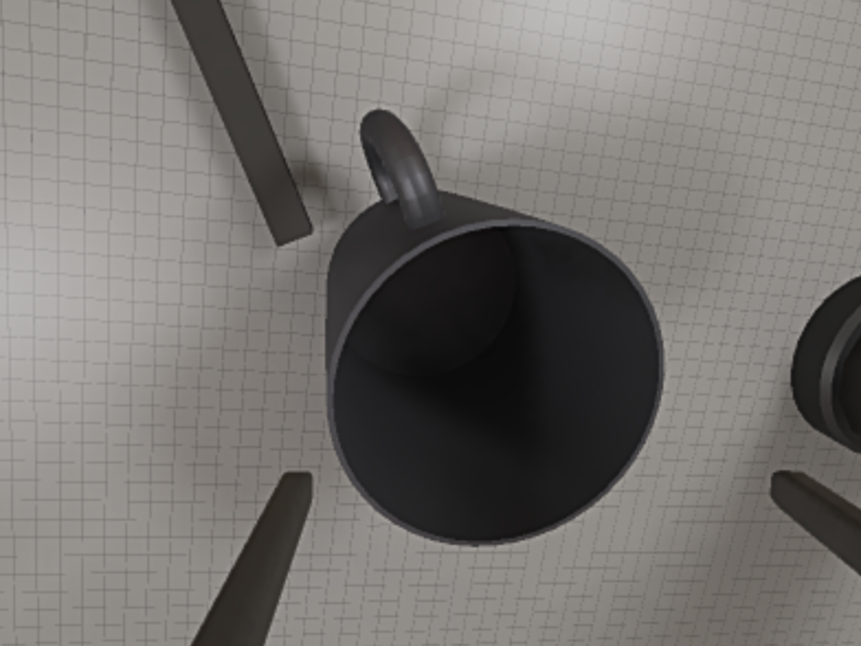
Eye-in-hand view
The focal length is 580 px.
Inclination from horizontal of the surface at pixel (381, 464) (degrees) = 89
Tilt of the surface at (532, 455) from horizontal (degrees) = 89
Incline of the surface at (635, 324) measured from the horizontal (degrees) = 90
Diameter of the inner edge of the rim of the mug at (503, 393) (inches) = 3.2
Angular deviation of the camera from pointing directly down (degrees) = 21
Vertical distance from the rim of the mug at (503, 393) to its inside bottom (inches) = 4.1
